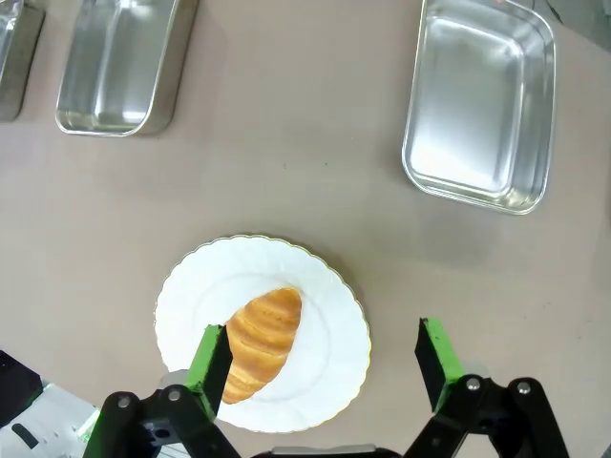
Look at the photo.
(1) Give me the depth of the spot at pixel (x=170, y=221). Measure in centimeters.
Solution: Roughly 33 centimeters from the viewpoint.
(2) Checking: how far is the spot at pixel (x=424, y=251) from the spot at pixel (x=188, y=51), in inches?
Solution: Straight line: 12 inches.
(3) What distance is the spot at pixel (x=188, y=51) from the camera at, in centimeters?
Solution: It's 30 centimeters away.
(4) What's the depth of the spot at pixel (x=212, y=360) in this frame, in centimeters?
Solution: Roughly 12 centimeters from the viewpoint.
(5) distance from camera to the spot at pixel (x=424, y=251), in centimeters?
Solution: Depth: 31 centimeters.
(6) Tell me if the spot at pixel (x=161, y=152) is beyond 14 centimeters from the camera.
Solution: yep
